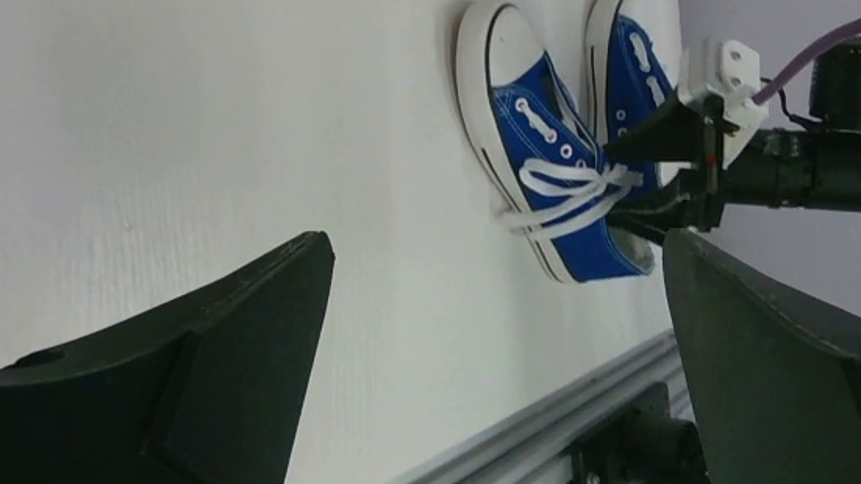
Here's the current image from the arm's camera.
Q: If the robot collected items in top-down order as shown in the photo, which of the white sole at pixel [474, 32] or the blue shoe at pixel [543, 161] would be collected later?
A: the blue shoe
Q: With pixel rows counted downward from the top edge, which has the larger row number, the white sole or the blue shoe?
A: the blue shoe
